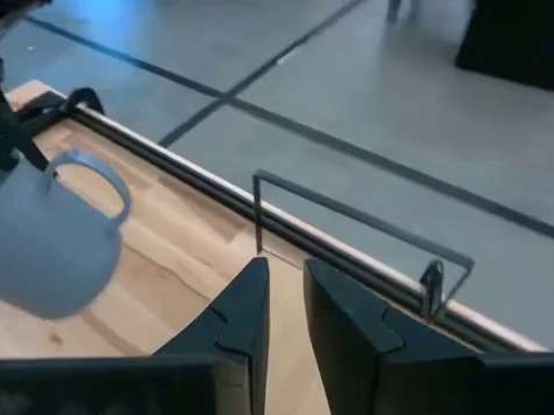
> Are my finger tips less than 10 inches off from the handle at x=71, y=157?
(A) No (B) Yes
B
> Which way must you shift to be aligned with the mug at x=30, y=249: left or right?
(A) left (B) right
A
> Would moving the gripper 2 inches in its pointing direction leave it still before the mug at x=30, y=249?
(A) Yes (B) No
A
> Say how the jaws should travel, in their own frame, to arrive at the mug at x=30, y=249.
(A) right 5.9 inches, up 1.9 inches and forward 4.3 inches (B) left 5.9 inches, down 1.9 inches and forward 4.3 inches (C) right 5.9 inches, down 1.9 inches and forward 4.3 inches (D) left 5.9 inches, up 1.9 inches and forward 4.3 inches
B
